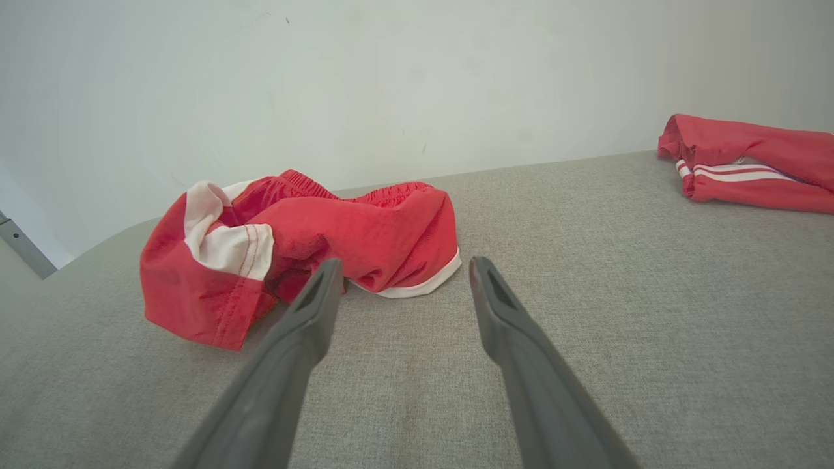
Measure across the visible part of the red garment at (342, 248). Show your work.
True size ≈ 21.3 cm
Opposite edges: (140, 276), (456, 233)
Apparent size = √((456 - 140)² + (276 - 233)²) = 319 px
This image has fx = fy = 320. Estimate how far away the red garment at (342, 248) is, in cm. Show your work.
Depth = focal length × true size / apparent size = 320 × 21.3 / 319 = 21.4 cm
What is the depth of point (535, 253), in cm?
25.2
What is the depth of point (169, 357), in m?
0.232
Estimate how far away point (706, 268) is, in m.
0.212
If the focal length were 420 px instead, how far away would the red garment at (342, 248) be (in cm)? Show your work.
Depth = focal length × true size / apparent size = 420 × 21.3 / 319 = 28.0 cm
